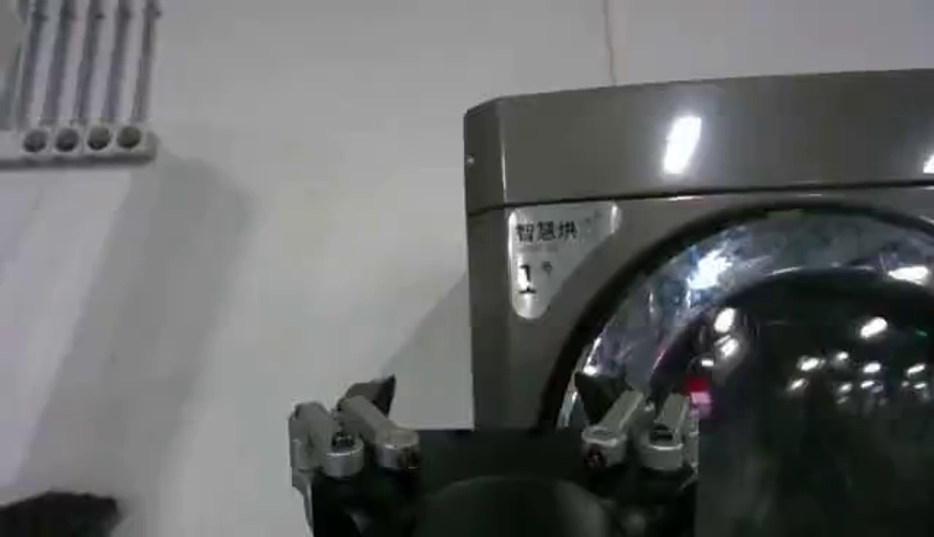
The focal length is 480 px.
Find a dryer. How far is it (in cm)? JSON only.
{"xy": [702, 228], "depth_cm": 50.5}
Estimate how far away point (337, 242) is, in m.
1.083
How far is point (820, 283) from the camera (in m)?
0.491
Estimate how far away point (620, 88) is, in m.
0.536
